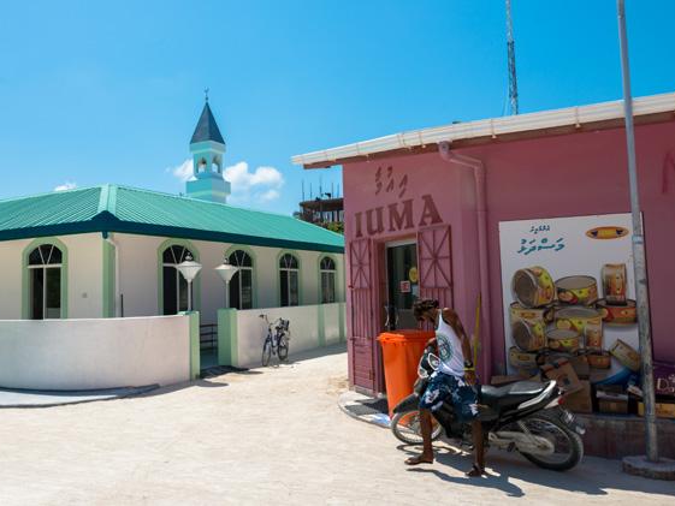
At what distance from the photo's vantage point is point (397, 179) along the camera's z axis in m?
8.58

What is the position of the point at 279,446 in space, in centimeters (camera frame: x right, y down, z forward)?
(-65, 219, 640)

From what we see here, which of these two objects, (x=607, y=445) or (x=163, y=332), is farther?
(x=163, y=332)

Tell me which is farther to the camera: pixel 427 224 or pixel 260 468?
pixel 427 224

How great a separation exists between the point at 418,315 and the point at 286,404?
364cm

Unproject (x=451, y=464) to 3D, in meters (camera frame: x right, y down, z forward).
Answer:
(1.13, 2.10, 5.66)

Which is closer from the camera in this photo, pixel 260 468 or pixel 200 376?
pixel 260 468

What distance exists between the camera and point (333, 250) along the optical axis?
20035 millimetres

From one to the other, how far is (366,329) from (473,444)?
3708 mm

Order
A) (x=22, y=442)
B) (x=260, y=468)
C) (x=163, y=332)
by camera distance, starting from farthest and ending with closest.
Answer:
(x=163, y=332), (x=22, y=442), (x=260, y=468)

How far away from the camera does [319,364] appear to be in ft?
42.3

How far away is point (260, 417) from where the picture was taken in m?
7.91

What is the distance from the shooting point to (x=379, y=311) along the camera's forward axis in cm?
884

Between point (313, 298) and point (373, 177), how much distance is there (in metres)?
11.0

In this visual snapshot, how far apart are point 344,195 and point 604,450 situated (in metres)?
5.53

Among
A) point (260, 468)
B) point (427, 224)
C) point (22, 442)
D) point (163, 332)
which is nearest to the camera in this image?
point (260, 468)

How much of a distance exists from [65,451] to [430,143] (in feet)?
18.6

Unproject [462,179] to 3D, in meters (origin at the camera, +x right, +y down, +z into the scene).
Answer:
(1.63, -0.96, 7.46)

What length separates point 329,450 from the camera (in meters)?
6.20

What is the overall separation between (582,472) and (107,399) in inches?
283

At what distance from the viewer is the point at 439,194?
781 centimetres

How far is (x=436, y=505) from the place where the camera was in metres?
4.53

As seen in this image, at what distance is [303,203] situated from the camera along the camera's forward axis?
63921 mm
